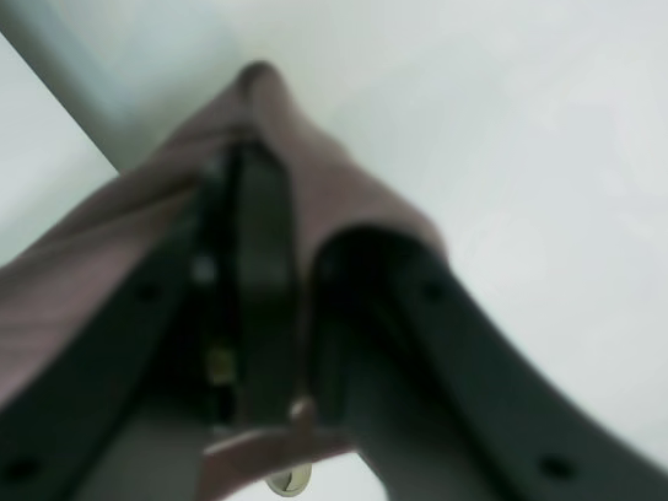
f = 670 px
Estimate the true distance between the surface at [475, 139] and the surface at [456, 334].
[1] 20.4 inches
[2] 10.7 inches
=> [1] 20.4 inches
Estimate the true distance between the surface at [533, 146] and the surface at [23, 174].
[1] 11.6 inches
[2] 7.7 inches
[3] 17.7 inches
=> [3] 17.7 inches
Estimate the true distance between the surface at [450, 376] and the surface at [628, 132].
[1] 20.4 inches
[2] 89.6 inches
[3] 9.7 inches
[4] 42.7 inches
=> [1] 20.4 inches
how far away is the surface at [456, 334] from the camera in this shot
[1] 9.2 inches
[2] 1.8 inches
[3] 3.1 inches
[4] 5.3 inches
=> [3] 3.1 inches
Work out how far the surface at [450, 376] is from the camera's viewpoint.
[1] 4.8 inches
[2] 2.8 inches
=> [2] 2.8 inches
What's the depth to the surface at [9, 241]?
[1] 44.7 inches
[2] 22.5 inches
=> [2] 22.5 inches
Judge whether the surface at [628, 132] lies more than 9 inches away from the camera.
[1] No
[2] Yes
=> [2] Yes
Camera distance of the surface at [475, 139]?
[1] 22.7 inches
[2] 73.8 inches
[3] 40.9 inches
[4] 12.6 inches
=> [1] 22.7 inches
